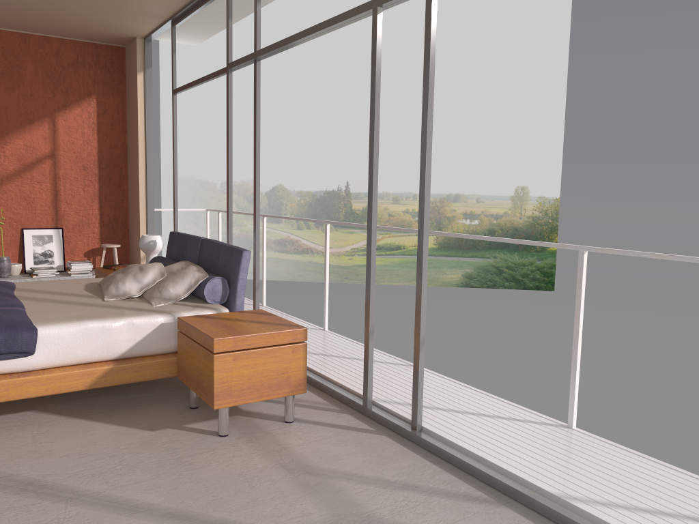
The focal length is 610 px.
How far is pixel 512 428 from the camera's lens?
10.9 feet

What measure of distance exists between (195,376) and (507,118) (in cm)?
2177

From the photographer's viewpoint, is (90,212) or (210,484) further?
(90,212)

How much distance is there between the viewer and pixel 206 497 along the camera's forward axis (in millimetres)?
2652

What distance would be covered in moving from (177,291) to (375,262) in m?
1.46

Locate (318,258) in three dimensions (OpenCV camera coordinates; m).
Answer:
(-1.26, -0.15, 24.62)

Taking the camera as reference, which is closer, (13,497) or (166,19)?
(13,497)

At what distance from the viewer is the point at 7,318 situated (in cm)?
343

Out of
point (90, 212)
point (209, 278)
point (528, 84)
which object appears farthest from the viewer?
point (528, 84)

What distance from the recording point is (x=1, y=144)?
7.18m

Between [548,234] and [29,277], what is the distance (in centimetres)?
2001

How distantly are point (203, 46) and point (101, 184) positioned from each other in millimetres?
18244

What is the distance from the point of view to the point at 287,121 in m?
24.1

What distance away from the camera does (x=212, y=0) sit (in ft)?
18.4

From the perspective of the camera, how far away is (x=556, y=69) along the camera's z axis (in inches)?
896

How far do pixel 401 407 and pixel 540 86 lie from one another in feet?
71.6

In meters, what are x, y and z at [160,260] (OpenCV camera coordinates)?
(-1.57, -0.01, 5.05)

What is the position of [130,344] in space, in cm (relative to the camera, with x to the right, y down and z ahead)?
(-132, 50, 365)

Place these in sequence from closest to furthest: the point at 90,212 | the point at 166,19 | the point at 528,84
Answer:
the point at 166,19 < the point at 90,212 < the point at 528,84

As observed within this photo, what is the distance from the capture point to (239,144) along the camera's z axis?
80.3 feet

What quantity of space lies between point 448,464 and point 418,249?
1104 millimetres

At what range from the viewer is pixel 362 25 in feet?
76.8

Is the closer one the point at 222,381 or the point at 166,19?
the point at 222,381
